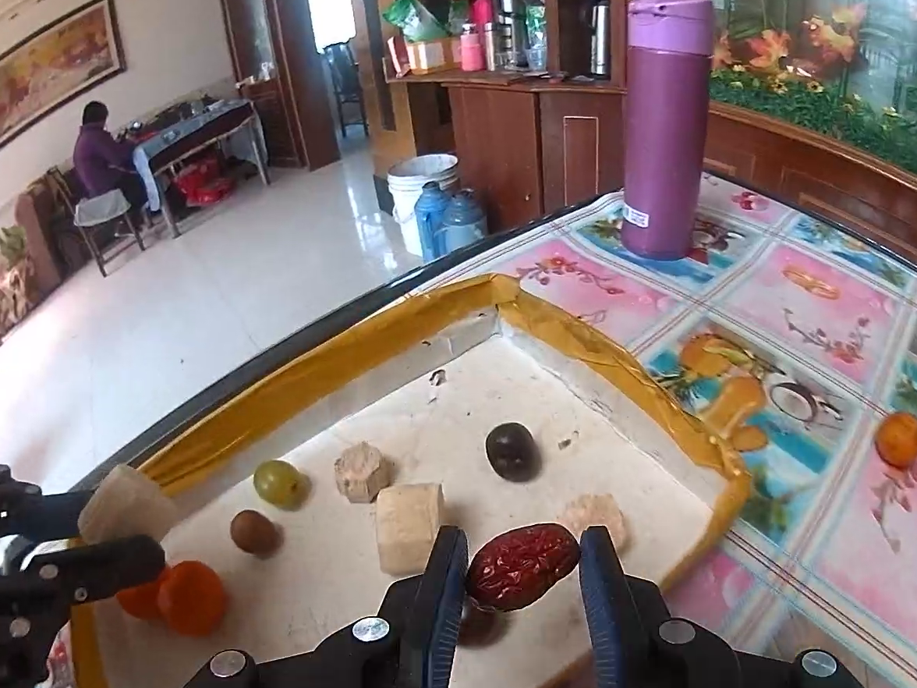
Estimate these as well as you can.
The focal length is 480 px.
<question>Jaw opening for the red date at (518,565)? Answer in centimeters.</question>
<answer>2.0 cm</answer>
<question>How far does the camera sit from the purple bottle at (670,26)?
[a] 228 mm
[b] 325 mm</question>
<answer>[a]</answer>
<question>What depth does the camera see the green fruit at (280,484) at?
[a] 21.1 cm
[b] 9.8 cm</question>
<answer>[a]</answer>
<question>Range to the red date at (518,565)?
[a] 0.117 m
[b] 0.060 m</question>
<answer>[a]</answer>
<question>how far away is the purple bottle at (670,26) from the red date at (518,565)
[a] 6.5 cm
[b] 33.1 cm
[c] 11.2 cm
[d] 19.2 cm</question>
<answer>[b]</answer>
